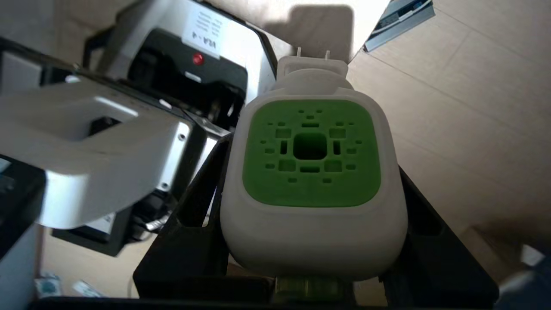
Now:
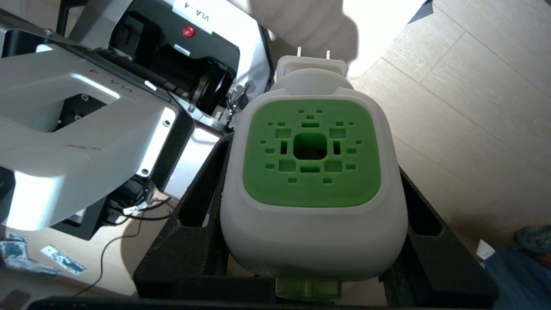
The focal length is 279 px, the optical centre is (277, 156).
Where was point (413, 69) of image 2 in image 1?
[423, 73]
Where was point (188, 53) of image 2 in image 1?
[199, 79]
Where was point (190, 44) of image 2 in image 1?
[200, 71]
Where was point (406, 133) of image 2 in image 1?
[425, 138]
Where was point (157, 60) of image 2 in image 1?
[171, 89]
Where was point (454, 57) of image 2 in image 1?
[465, 56]
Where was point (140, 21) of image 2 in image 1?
[154, 55]
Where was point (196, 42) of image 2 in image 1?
[205, 69]
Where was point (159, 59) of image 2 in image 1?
[172, 88]
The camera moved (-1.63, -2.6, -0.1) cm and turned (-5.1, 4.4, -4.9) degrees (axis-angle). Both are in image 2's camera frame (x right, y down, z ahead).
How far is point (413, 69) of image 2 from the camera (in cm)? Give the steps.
In image 1: (423, 73)
Lens distortion: small
Without the rotation = (423, 73) rotated by (5.1, -4.4, 4.9) degrees = (408, 61)
Shift in y = 61 - 69 = -8 px, too small to triangulate
Depth by eye ≈ 90.5 cm
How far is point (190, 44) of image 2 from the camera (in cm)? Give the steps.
In image 1: (200, 71)
Lens distortion: small
Without the rotation = (200, 71) rotated by (5.1, -4.4, 4.9) degrees = (183, 33)
Shift in y = 33 - 44 = -11 px
Pixels from centre = 33 - 156 = -123 px
Depth = (focal length · move down - pixels from centre · move ahead) / shift = (279 · (-2.6) - (-123) · (-0.1)) / (-11) = (-725.4 - 12.3) / (-11) = -737.7 / (-11) = 67.1 cm
